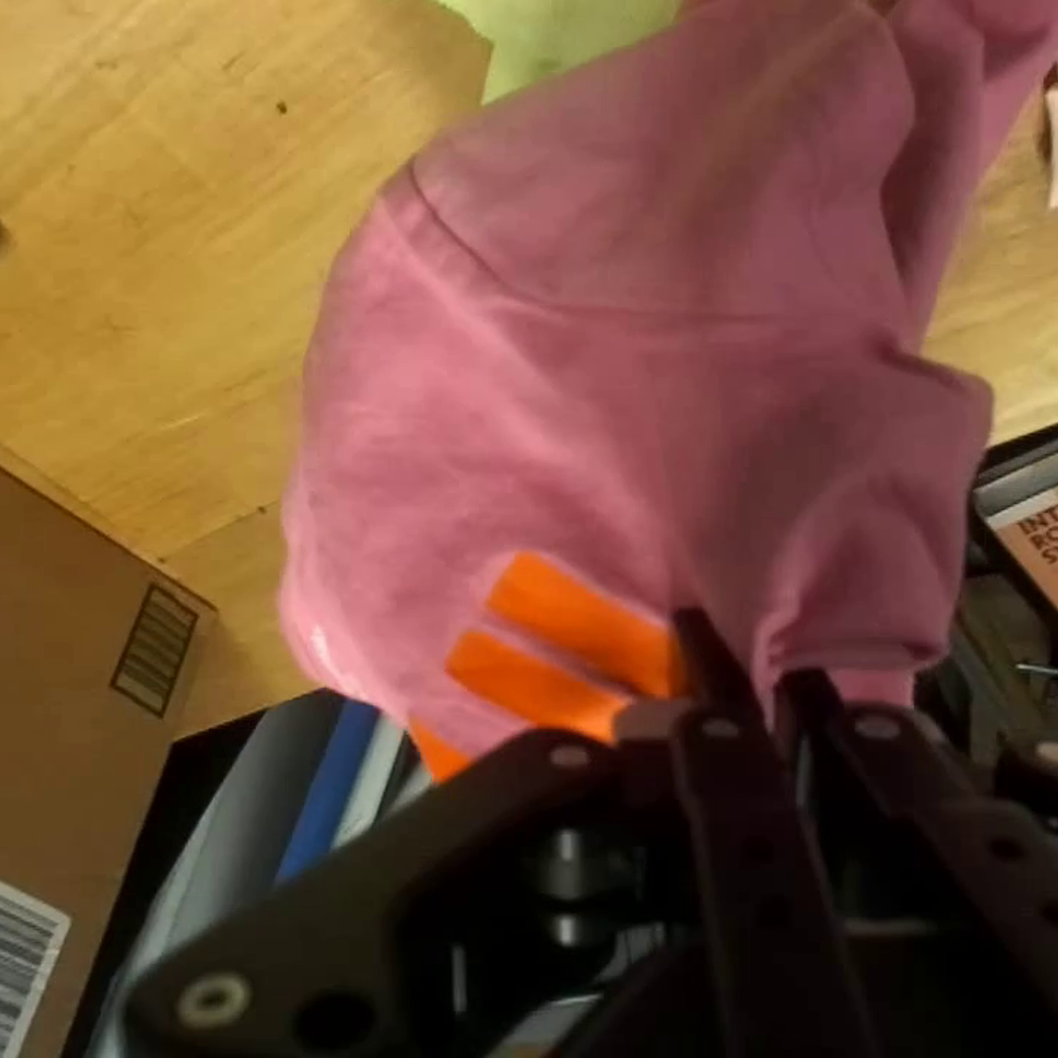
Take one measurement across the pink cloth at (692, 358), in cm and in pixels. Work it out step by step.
Physical size ≈ 11.1 cm
Edge pixels: (330, 281), (988, 422)
Apparent size = √((988 - 330)² + (422 - 281)²) = 673 px
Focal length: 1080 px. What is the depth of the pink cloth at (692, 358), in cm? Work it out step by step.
Depth = focal length × physical size / apparent size = 1080 × 11.1 / 673 = 17.8 cm
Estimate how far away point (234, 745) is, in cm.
92.6
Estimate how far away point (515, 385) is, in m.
0.175
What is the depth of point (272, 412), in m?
0.556
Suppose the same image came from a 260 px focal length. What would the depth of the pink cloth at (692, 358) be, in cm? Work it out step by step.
Depth = focal length × physical size / apparent size = 260 × 11.1 / 673 = 4.3 cm
